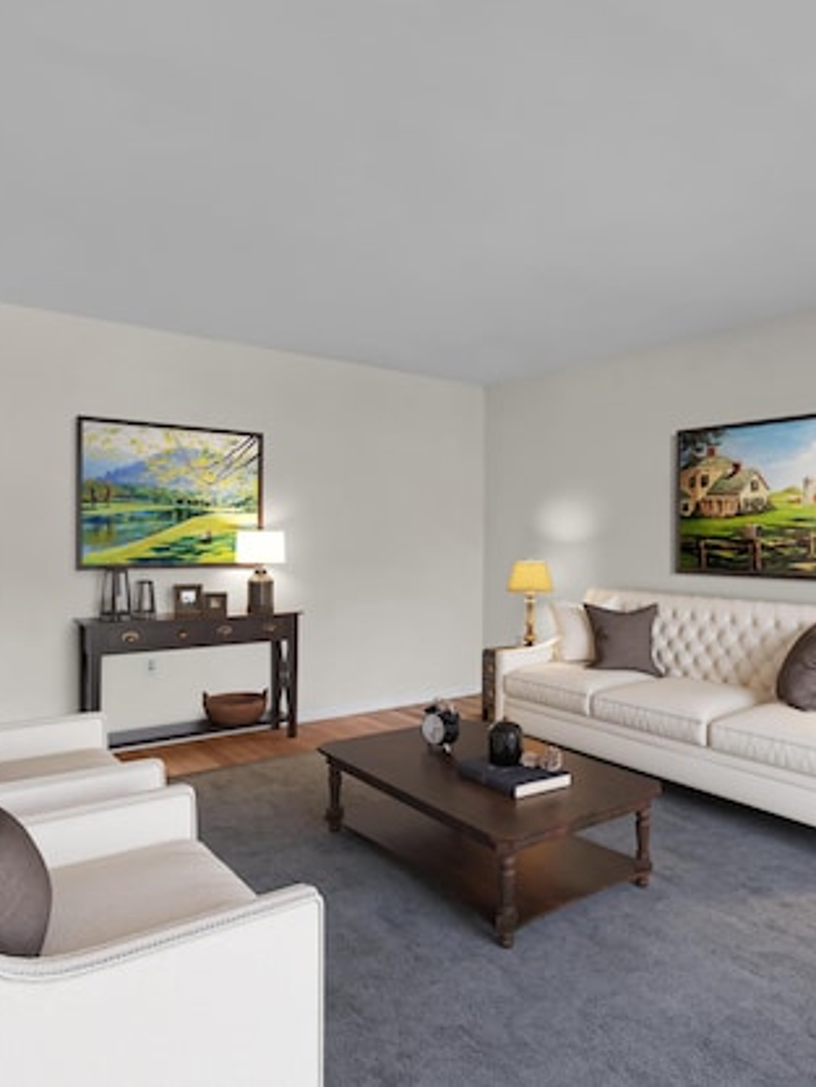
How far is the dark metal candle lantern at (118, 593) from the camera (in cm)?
460.9
